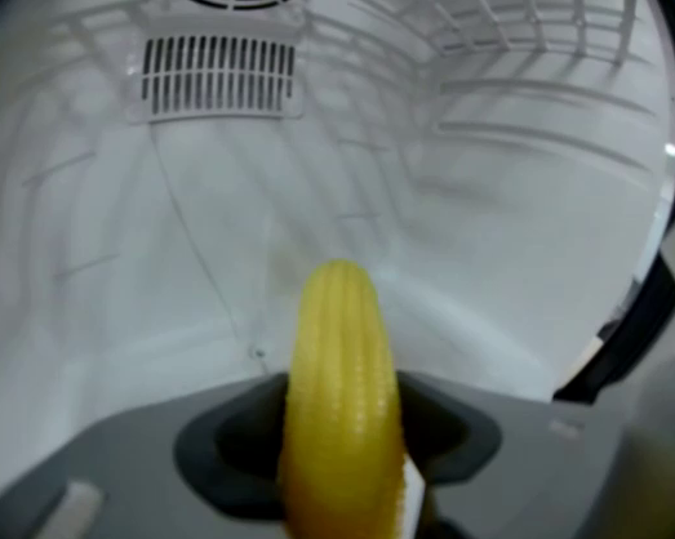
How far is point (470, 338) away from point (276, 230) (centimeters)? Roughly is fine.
16 centimeters

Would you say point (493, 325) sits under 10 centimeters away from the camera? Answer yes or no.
No

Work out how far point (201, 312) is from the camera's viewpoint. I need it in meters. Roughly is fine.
0.10 meters

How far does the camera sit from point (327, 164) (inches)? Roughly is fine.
4 inches

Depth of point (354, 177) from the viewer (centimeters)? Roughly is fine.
12 centimeters

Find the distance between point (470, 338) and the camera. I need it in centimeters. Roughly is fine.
13 centimeters

